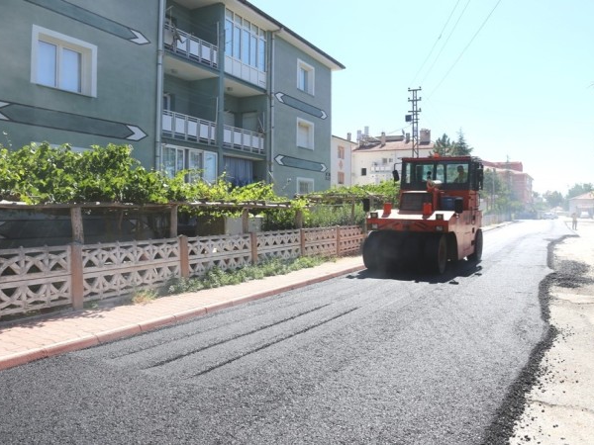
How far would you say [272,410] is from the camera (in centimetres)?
361

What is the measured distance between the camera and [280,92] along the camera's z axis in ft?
73.5

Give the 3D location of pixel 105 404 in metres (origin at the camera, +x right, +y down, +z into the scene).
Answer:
(-1.59, 1.52, 3.78)

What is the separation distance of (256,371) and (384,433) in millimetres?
1690

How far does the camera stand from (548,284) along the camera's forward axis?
9.86 m

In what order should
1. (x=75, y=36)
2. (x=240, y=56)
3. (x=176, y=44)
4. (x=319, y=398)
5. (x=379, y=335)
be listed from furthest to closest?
1. (x=240, y=56)
2. (x=176, y=44)
3. (x=75, y=36)
4. (x=379, y=335)
5. (x=319, y=398)

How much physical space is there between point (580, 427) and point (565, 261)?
42.7 ft

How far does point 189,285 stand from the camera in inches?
351

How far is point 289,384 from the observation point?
4.17 meters

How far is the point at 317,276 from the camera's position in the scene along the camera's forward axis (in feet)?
35.4

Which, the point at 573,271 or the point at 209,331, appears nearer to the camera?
the point at 209,331

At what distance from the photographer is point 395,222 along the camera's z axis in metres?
11.4

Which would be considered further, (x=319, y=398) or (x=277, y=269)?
(x=277, y=269)

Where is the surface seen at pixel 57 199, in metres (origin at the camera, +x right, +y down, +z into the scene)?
(-3.86, -0.38, 7.39)

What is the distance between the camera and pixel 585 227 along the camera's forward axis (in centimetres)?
4834

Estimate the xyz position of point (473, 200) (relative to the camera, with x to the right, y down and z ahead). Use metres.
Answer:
(5.41, -0.68, 13.37)

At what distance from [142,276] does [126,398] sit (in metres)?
4.58

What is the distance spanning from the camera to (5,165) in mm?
7231

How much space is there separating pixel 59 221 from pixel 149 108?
514 centimetres

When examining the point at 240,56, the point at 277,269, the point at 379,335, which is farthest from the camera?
the point at 240,56

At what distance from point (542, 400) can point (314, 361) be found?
2.19 m

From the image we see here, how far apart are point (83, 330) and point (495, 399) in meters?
5.00

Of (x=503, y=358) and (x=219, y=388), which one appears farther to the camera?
(x=503, y=358)
